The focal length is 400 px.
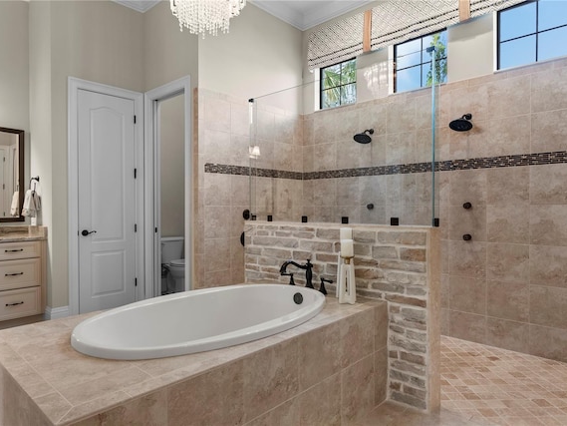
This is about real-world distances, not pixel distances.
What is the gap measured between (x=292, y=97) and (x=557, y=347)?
8.63 ft

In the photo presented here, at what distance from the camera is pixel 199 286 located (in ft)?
11.1

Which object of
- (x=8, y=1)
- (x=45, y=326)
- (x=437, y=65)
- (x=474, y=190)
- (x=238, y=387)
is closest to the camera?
(x=238, y=387)

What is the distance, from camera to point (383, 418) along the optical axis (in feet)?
6.93

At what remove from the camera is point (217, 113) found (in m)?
3.50

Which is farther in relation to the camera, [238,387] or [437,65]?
[437,65]

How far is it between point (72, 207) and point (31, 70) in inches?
55.2

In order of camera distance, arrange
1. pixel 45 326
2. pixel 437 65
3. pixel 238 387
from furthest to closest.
1. pixel 437 65
2. pixel 45 326
3. pixel 238 387

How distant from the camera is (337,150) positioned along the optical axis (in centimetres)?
282

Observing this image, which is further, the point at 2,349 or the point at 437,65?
the point at 437,65

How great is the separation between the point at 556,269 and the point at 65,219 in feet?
13.0

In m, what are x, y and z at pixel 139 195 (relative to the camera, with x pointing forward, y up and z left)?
(4.09, 0.18, 1.46)

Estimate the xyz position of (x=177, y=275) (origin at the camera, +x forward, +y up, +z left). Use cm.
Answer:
(438, -68, 114)

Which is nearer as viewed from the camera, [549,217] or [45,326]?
[45,326]

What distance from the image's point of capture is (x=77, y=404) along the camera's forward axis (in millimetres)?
1183

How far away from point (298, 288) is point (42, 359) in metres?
1.41

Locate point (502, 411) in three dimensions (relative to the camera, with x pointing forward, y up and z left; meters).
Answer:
(2.16, -1.08, -1.19)

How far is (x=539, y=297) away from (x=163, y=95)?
3608 mm

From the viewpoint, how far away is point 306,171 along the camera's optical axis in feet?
9.96

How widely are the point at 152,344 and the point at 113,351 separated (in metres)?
0.68

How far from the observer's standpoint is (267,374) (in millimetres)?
1632

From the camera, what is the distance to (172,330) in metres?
2.27

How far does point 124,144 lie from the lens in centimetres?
401
